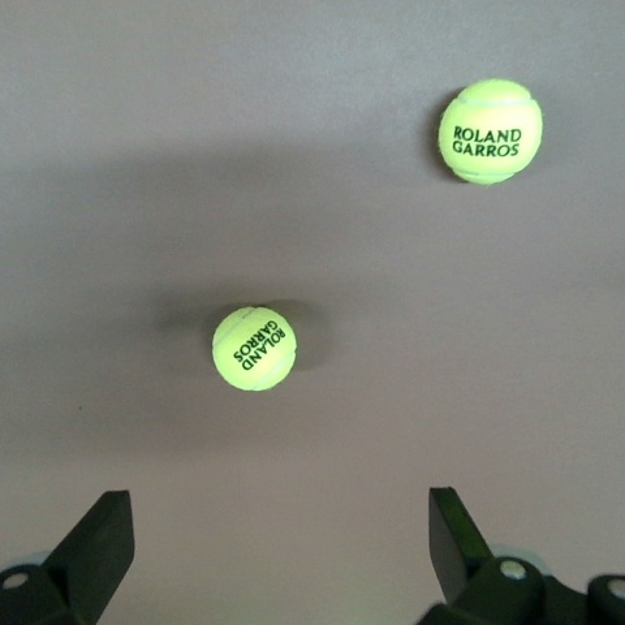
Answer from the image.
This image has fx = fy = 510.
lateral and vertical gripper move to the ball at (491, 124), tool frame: Right by 13 cm; up by 16 cm
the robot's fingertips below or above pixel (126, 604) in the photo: Above
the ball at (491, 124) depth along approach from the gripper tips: 18 cm
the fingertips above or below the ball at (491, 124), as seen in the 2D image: Below
